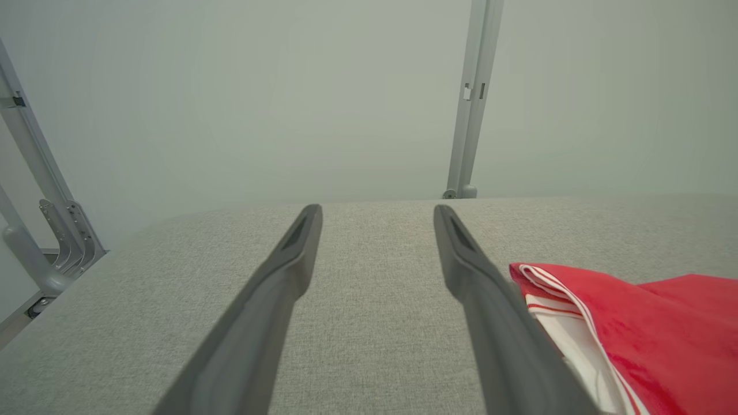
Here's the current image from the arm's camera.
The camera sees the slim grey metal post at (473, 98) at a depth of 0.65 m.
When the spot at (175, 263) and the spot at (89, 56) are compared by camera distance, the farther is the spot at (89, 56).
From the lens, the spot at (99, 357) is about 0.21 m away.
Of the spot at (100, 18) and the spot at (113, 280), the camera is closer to the spot at (113, 280).
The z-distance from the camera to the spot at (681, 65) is 0.63 m.
